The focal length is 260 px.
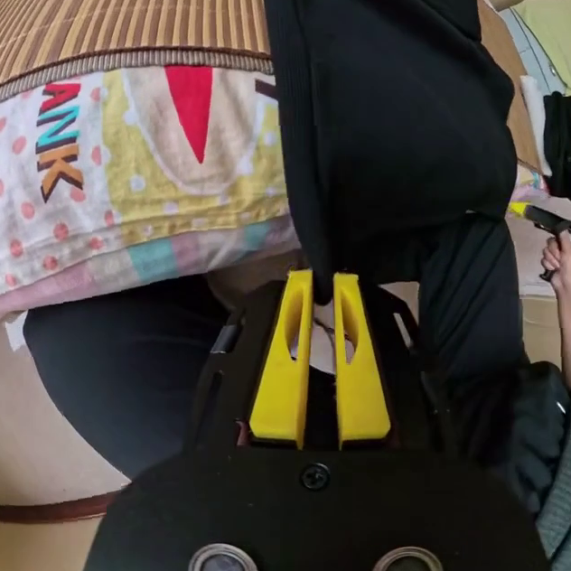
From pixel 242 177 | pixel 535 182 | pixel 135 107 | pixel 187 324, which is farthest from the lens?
pixel 535 182

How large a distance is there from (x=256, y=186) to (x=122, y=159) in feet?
0.219

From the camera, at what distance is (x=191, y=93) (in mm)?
94

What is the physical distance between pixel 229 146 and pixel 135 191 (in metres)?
0.048

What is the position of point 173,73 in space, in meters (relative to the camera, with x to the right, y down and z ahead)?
(-0.055, -0.093, 0.087)

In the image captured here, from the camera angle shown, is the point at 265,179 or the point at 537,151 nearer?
the point at 265,179

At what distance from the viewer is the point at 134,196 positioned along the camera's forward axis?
104 mm

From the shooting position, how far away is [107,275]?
12.4cm

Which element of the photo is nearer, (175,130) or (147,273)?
(175,130)

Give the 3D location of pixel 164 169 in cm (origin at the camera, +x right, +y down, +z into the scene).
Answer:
(-5.6, -5.1, 10.4)

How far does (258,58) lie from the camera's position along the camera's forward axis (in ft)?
0.341

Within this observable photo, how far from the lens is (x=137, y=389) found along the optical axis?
4.69 inches

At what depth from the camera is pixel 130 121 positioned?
0.088 meters

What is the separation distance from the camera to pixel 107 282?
0.416 feet

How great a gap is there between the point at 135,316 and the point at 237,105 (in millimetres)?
129

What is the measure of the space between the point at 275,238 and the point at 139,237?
88mm

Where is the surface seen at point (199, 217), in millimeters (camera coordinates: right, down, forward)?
(-46, -35, 129)

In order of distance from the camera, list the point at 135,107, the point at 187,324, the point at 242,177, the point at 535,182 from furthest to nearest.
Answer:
the point at 535,182, the point at 187,324, the point at 242,177, the point at 135,107

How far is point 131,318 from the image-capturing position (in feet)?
0.463

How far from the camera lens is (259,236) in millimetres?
166

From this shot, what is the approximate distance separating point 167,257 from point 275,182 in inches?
2.92

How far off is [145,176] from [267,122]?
6.4 cm

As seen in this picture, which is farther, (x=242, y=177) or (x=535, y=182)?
(x=535, y=182)
